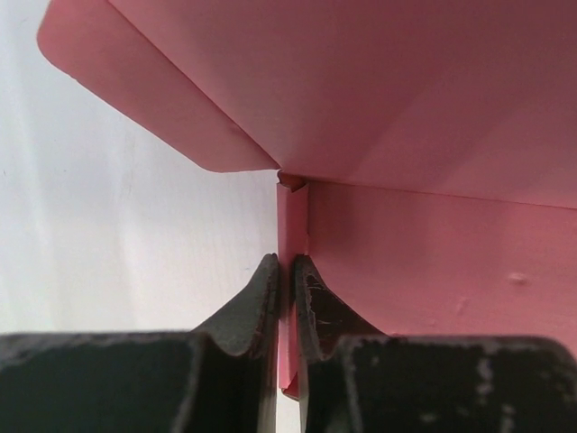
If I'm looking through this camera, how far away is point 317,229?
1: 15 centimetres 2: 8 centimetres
1: 15 centimetres
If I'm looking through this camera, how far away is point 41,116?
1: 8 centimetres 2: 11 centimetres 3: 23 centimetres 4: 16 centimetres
3: 23 centimetres
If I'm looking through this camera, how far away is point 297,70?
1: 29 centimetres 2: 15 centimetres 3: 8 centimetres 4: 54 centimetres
3: 8 centimetres
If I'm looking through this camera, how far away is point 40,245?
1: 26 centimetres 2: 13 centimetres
1: 26 centimetres
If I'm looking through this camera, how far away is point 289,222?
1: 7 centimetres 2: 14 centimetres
2: 14 centimetres
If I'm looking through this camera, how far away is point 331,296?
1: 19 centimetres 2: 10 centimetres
2: 10 centimetres
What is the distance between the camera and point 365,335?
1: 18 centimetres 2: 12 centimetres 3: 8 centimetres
3: 8 centimetres
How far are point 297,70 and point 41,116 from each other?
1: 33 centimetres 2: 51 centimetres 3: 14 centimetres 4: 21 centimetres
4: 21 centimetres
